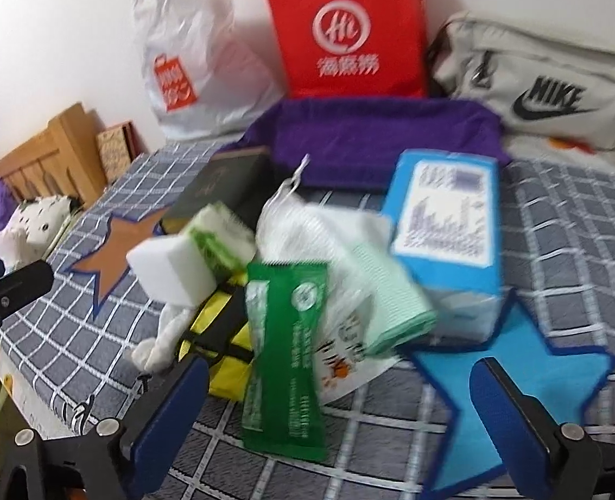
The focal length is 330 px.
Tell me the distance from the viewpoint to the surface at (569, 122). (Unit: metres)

Around 0.351 m

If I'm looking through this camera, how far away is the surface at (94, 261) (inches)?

Around 14.8 in

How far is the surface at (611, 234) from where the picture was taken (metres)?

Around 0.235 m

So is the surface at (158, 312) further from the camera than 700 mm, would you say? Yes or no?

No

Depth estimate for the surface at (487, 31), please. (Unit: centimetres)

Around 35.3 cm

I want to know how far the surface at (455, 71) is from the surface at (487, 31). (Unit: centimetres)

Around 8.7 cm

